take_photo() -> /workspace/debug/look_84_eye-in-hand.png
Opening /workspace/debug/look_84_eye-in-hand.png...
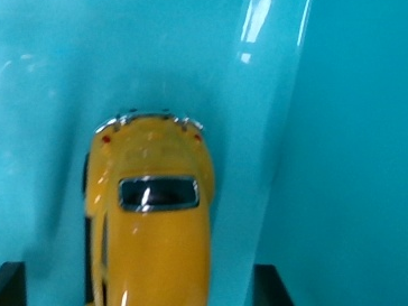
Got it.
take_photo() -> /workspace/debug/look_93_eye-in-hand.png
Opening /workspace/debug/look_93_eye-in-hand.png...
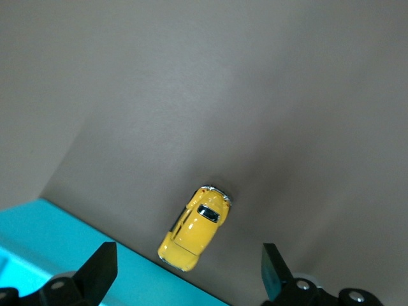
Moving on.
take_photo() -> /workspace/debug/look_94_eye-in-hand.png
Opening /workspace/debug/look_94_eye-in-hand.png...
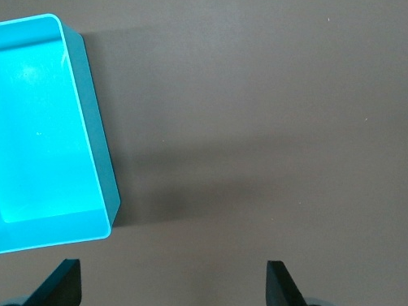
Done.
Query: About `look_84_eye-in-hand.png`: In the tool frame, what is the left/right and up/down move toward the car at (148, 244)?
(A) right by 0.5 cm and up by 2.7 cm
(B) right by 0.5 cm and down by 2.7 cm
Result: (A)
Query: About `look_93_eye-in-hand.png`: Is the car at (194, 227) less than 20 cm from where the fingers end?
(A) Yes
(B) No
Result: (A)
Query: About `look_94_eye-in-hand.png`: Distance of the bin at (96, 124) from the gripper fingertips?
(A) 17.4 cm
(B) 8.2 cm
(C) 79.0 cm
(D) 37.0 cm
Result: (D)
